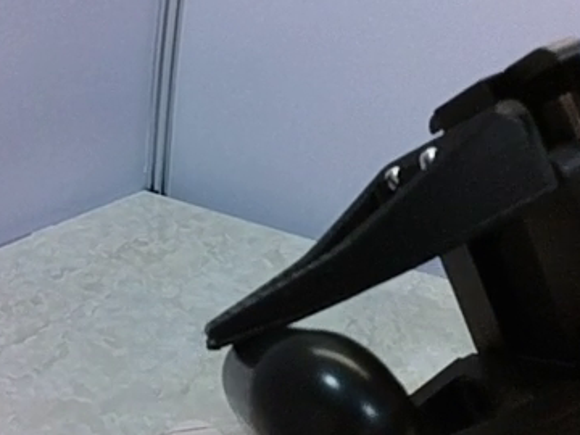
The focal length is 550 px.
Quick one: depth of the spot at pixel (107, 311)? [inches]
approximately 22 inches
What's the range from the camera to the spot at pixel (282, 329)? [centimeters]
approximately 10 centimeters
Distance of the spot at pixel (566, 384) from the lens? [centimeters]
approximately 11 centimeters
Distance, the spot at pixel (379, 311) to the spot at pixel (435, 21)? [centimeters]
approximately 42 centimeters
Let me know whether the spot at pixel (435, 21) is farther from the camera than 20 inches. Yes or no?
yes
